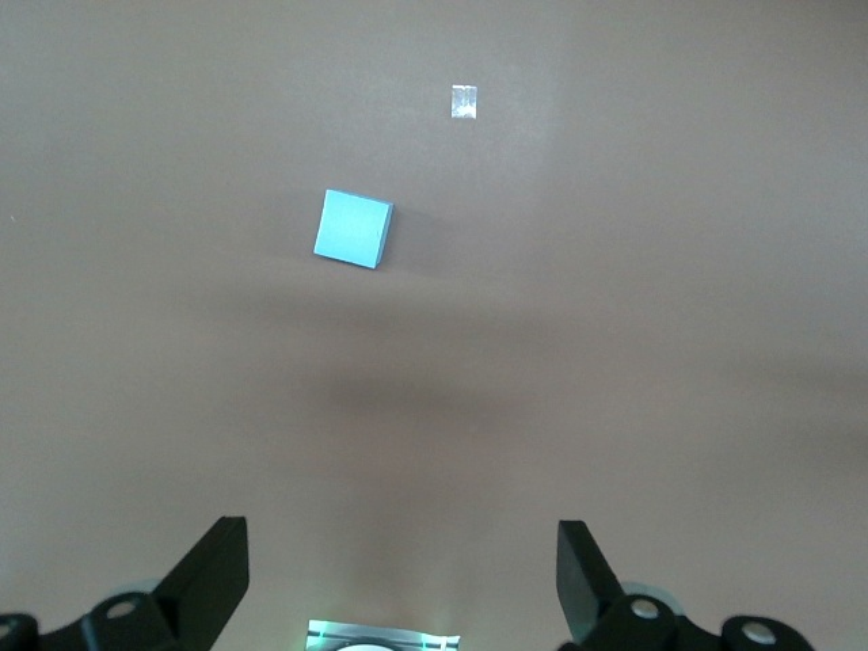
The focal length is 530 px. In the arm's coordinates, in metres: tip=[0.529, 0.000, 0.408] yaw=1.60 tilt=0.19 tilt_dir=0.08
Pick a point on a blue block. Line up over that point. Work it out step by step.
Blue block: at (354, 224)
Spot straight below the gripper: (424, 281)
Error right in the picture ≈ -0.063 m
Error up in the picture ≈ 0.066 m
Picture right, in the arm's axes = (cos(yaw), sin(yaw)) = (cos(1.60), sin(1.60)) = (-0.029, 1.000)
Picture up, in the arm's axes = (-sin(yaw), cos(yaw)) = (-1.000, -0.029)
Move = error right · picture right + error up · picture up = -0.063 · (-0.029, 1.000) + 0.066 · (-1.000, -0.029) = (-0.064, -0.065) m
New position = tip + move = (0.529, 0.000) + (-0.064, -0.065) = (0.465, -0.065) m
Distance to move = √((-0.064)² + (-0.065)²) = 0.091 m
Lined up to begin with (within 0.02 m)? 0.091 ≥ 0.02, so no
